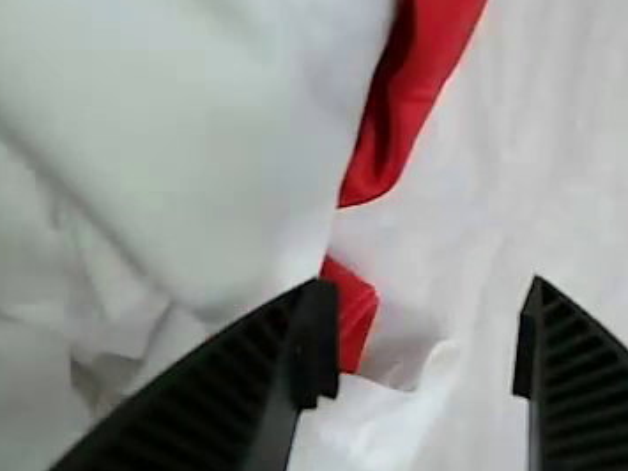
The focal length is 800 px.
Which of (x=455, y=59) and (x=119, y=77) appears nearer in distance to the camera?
(x=119, y=77)

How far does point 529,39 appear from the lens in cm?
16.1

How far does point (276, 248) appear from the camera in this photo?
0.133 metres

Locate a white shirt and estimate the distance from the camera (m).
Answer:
[73,30], 0.108 m

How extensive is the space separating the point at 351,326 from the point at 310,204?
0.163 feet

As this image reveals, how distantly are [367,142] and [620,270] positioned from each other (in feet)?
0.232

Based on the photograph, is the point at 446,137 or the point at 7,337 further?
the point at 446,137

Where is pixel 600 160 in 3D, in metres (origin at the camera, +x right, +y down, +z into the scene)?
(0.062, -0.016, 0.170)

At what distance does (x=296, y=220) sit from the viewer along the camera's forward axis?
133 millimetres

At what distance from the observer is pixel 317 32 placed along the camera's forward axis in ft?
0.409

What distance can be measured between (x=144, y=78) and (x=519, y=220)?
0.318 ft

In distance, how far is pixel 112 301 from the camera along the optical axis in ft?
0.420

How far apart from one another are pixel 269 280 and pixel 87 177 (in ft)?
0.115

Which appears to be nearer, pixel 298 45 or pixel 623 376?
pixel 623 376

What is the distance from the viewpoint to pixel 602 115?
0.166m

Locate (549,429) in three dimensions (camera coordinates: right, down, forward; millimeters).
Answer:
(28, 23, 94)

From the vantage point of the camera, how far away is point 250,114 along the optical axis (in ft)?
0.399

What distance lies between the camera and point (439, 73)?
14.0 centimetres
